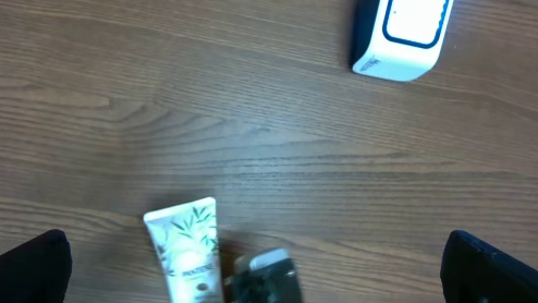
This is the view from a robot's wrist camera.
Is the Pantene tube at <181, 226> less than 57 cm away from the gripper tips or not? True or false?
True

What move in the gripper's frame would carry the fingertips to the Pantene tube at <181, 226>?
Left: 6.8 cm / down: 16.9 cm / forward: 19.7 cm

